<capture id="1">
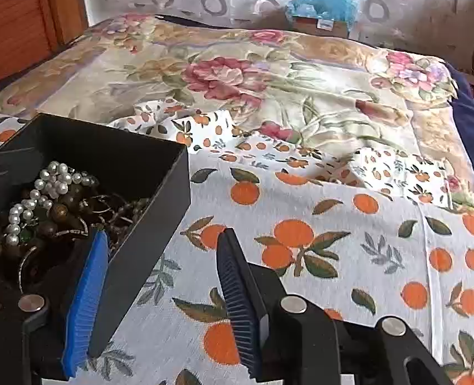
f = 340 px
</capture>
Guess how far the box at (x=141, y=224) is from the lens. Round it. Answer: 17 centimetres.
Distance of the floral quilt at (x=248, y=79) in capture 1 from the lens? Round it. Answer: 96 centimetres.
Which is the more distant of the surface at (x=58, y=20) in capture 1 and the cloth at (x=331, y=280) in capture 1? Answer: The surface at (x=58, y=20) in capture 1.
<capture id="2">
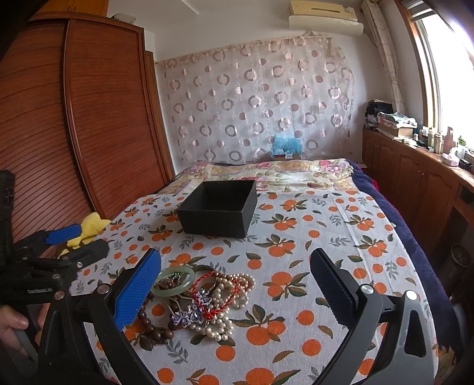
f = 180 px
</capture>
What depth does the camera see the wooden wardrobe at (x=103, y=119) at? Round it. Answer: 78 centimetres.
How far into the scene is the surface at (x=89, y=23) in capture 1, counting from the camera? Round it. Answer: 198 centimetres.
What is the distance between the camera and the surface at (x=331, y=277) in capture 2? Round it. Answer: 7 centimetres.
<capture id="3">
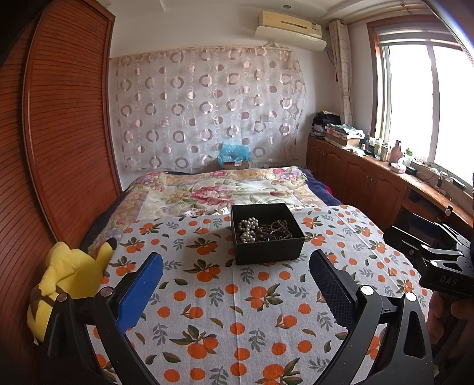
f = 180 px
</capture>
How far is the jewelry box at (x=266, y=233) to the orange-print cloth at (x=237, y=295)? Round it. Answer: 15 centimetres.
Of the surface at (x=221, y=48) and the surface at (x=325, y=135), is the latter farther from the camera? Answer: Yes.
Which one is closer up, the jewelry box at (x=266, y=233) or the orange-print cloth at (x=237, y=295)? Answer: The orange-print cloth.
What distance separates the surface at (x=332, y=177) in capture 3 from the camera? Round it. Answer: 178 centimetres.
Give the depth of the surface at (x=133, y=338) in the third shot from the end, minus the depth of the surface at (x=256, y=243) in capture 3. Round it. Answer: -12 centimetres.
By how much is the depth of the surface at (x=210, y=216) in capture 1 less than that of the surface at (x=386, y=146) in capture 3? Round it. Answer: 98 centimetres.
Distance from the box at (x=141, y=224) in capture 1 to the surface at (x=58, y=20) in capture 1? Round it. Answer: 129 centimetres.
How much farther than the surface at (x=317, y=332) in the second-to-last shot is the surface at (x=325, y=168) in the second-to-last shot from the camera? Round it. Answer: 111 centimetres.
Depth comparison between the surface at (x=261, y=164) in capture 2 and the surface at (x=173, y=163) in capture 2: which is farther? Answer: The surface at (x=173, y=163) in capture 2.
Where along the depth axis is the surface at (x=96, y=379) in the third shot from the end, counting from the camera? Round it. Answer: 15 centimetres.
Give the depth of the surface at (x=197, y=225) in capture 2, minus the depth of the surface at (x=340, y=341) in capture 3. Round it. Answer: 15 centimetres.
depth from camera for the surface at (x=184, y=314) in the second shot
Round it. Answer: 18 centimetres.
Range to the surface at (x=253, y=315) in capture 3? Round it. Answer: 23 centimetres.
